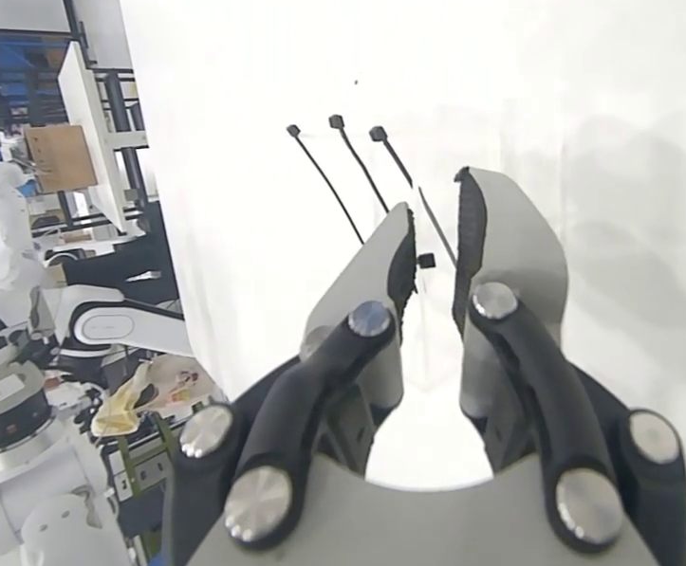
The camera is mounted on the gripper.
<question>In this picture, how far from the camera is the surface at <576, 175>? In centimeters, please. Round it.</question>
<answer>12</answer>
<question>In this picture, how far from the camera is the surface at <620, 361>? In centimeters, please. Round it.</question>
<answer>13</answer>
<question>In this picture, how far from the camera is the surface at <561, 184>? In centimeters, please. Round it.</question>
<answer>13</answer>
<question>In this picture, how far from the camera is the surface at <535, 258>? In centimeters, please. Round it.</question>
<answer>9</answer>
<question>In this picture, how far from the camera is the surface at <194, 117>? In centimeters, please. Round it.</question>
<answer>47</answer>
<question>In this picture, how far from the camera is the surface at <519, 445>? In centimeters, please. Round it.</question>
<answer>7</answer>
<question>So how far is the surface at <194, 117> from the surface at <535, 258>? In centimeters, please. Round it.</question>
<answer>46</answer>
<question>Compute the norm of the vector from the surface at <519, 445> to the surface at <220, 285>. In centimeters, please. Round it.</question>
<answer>54</answer>
